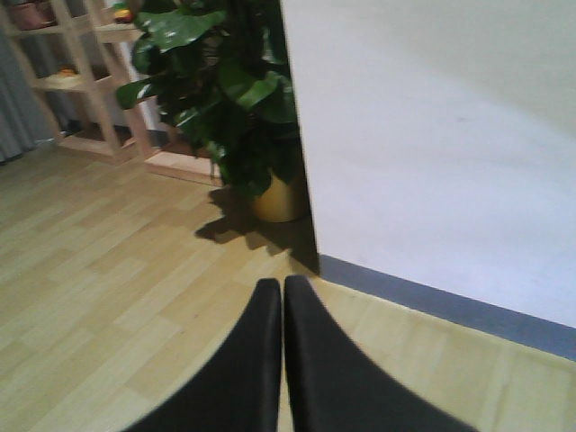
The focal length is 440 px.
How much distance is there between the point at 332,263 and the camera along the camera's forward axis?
4.807 ft

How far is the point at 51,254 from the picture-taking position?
6.426 feet

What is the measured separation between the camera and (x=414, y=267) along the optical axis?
4.157 feet

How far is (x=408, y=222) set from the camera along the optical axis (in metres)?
1.20

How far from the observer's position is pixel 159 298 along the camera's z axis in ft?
5.20

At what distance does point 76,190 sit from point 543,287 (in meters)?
2.26

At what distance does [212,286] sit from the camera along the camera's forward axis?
1592mm

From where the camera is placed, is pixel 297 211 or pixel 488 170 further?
pixel 297 211

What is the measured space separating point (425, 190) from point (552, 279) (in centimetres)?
34.6

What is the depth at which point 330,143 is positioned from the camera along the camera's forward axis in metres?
1.22

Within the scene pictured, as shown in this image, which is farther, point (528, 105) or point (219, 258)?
point (219, 258)

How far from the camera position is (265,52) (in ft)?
4.63

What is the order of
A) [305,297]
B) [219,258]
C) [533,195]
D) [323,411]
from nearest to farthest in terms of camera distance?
[323,411] → [305,297] → [533,195] → [219,258]

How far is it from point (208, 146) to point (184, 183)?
913 mm

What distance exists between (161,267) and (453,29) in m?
1.31

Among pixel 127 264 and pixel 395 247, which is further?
pixel 127 264

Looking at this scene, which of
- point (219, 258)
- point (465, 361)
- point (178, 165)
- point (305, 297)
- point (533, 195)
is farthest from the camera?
point (178, 165)

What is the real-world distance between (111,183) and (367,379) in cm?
260.9

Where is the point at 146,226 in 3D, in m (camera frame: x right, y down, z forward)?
(-0.598, 0.135, 2.036)

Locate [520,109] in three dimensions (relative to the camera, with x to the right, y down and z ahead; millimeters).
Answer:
(485, -175, 904)

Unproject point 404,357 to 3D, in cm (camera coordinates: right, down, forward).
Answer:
(33.7, 43.0, 120.4)

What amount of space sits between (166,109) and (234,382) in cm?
171.4

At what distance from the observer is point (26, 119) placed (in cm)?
311.4
